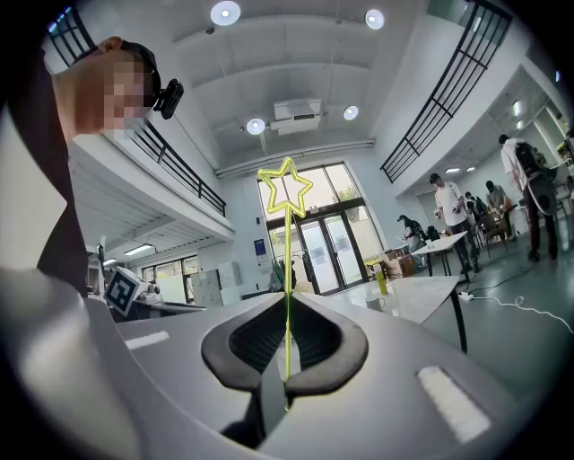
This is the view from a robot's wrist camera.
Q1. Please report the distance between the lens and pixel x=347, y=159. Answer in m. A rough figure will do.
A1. Measured from the camera, pixel x=347, y=159 is 4.73 m away.

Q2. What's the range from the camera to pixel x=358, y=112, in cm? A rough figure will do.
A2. Pixel x=358, y=112 appears at a camera distance of 399 cm.

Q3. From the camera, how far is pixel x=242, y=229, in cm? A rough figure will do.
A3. Pixel x=242, y=229 has a depth from the camera of 404 cm.

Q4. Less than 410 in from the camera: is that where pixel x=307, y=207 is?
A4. Yes.

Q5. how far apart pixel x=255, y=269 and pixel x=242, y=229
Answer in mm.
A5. The real-world distance between pixel x=255, y=269 and pixel x=242, y=229 is approximately 1258 mm.

